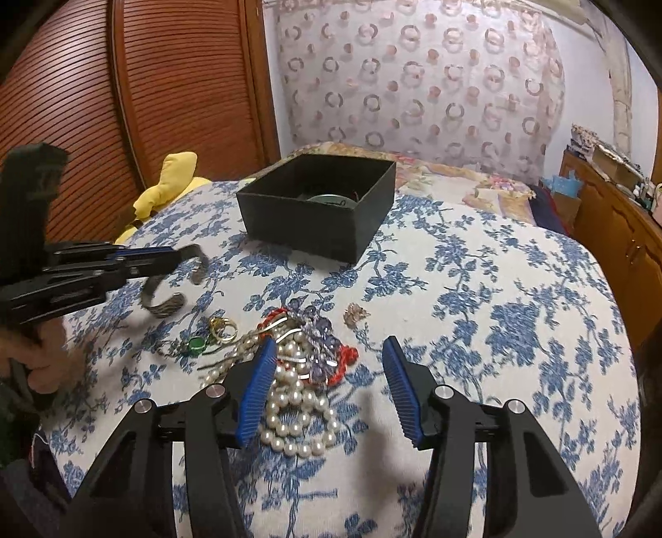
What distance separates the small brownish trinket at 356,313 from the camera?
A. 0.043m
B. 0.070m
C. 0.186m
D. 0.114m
C

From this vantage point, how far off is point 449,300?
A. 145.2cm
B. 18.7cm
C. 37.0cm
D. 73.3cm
B

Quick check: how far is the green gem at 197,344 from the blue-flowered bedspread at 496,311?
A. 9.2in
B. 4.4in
A

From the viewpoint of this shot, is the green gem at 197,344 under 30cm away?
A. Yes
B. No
A

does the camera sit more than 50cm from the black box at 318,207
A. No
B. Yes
A

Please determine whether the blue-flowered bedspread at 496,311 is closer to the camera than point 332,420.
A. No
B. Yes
A

